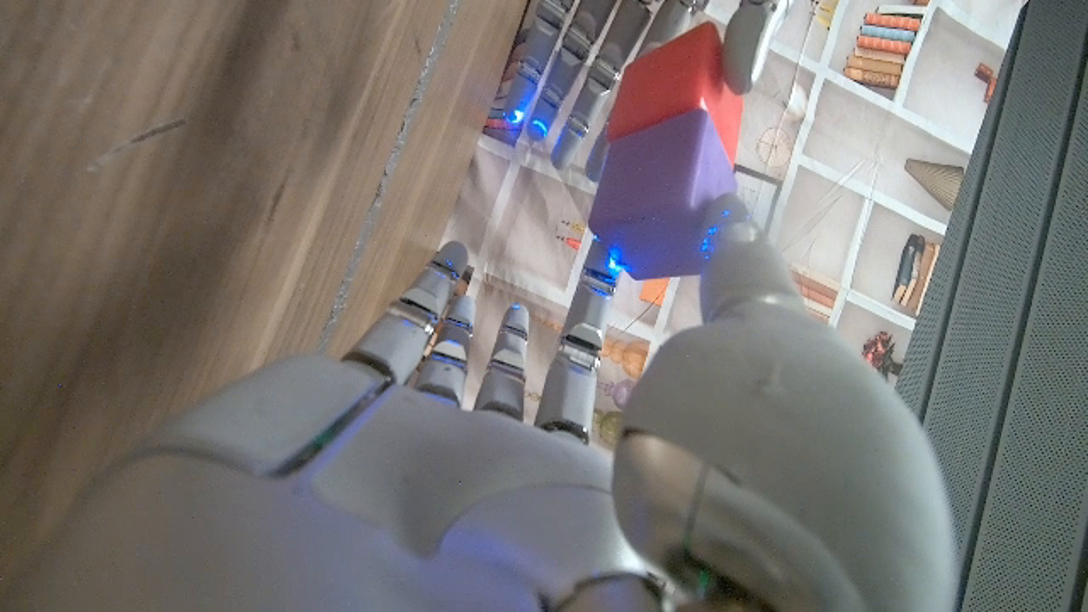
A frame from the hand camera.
I'm about to grab the purple block at (667, 175). How wide is it?
A) 0.051 meters B) 0.099 meters
A
